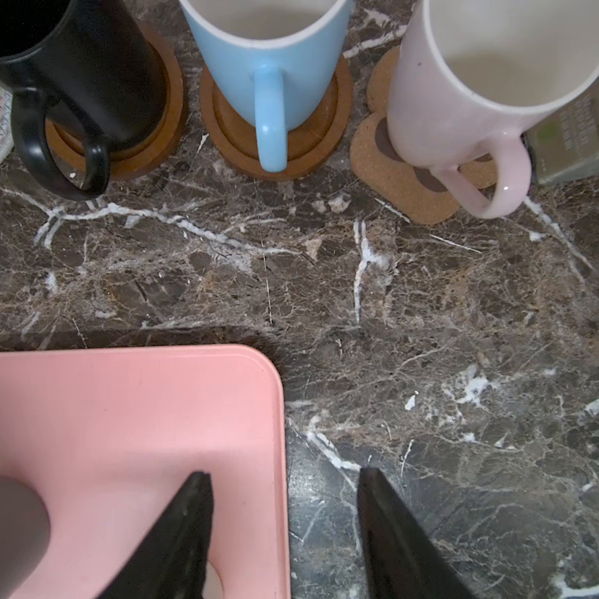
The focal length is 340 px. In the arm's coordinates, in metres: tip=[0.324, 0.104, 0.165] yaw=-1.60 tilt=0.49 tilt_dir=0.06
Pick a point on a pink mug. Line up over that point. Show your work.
Pink mug: pixel (467, 121)
Going straight down, the gripper lands at: (291, 374)
Offset right in the picture ≈ 0.080 m
Offset up in the picture ≈ 0.124 m
Picture right, in the arm's axes = (cos(yaw), sin(yaw)) = (cos(-1.60), sin(-1.60)) = (-0.029, -1.000)
Picture up, in the arm's axes = (-sin(yaw), cos(yaw)) = (1.000, -0.029)
Move = offset right × picture right + offset up × picture up = 0.080 × (-0.029, -1.000) + 0.124 × (1.000, -0.029) = (0.122, -0.084) m
New position = tip + move = (0.324, 0.104) + (0.122, -0.084) = (0.446, 0.020) m
Length of the move = √(0.122² + (-0.084)²) = 0.148 m
Lined up before the move (within 0.02 m)? 0.148 ≥ 0.02, so no
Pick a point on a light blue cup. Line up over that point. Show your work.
Light blue cup: pixel (271, 44)
Going straight down, the gripper lands at: (291, 374)
Offset right in the picture ≈ -0.005 m
Offset up in the picture ≈ 0.148 m
Picture right, in the arm's axes = (cos(yaw), sin(yaw)) = (cos(-1.60), sin(-1.60)) = (-0.029, -1.000)
Picture up, in the arm's axes = (-sin(yaw), cos(yaw)) = (1.000, -0.029)
Move = offset right × picture right + offset up × picture up = -0.005 × (-0.029, -1.000) + 0.148 × (1.000, -0.029) = (0.148, 0.001) m
New position = tip + move = (0.324, 0.104) + (0.148, 0.001) = (0.472, 0.105) m
Length of the move = √(0.148² + 0.001²) = 0.148 m
Lined up before the move (within 0.02 m)? 0.148 ≥ 0.02, so no
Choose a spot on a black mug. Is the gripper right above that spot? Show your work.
Black mug: pixel (68, 53)
Going straight down, the gripper lands at: (291, 374)
Offset right in the picture ≈ -0.102 m
Offset up in the picture ≈ 0.158 m
Picture right, in the arm's axes = (cos(yaw), sin(yaw)) = (cos(-1.60), sin(-1.60)) = (-0.029, -1.000)
Picture up, in the arm's axes = (-sin(yaw), cos(yaw)) = (1.000, -0.029)
Move = offset right × picture right + offset up × picture up = -0.102 × (-0.029, -1.000) + 0.158 × (1.000, -0.029) = (0.161, 0.097) m
New position = tip + move = (0.324, 0.104) + (0.161, 0.097) = (0.485, 0.201) m
Length of the move = √(0.161² + 0.097²) = 0.188 m
Lined up (within 0.02 m)? 0.188 ≥ 0.02, so no
